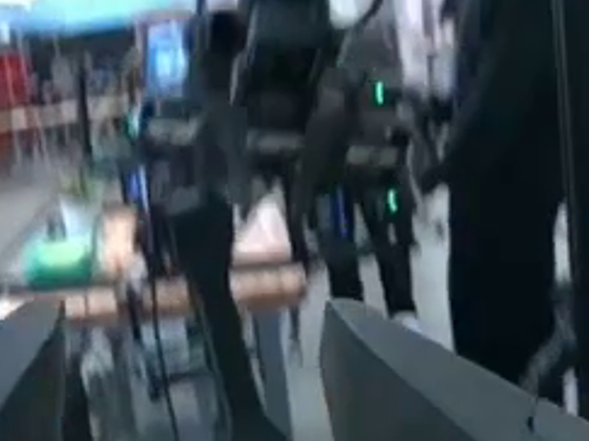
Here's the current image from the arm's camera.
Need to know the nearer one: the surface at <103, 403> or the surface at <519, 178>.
the surface at <519, 178>

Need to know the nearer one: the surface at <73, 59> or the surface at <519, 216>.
the surface at <519, 216>

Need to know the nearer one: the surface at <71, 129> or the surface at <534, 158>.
the surface at <534, 158>

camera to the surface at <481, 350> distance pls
2.00 metres

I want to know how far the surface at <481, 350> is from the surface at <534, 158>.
0.48 metres

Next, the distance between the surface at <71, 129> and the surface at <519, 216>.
4.08 metres

